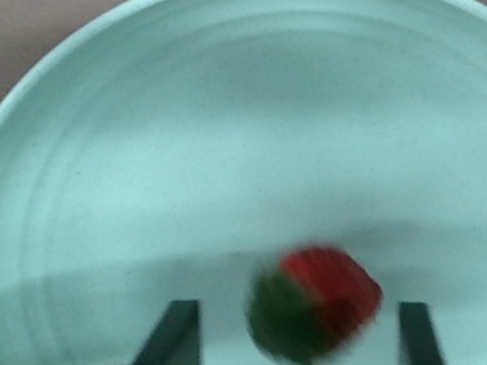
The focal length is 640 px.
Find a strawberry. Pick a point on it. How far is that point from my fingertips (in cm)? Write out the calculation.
Where the fingertips would meet: at (297, 335), depth: about 16.4 cm
Strawberry: at (316, 300), depth: about 17.3 cm
Ahead = object depth - fingertip depth = 17.3 - 16.4 = 0.9 cm
Right of the fingertips: about 0.5 cm
Down from the fingertips: about -0.6 cm
Distance = sqrt(ahead^2 + right^2 + down^2) = sqrt(0.9^2 + 0.5^2 + (-0.6)^2) = 1.2 cm
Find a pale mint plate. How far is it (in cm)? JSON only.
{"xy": [254, 110], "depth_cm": 18.2}
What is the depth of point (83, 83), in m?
0.17
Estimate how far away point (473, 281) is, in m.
0.20
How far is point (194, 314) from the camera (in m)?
0.16
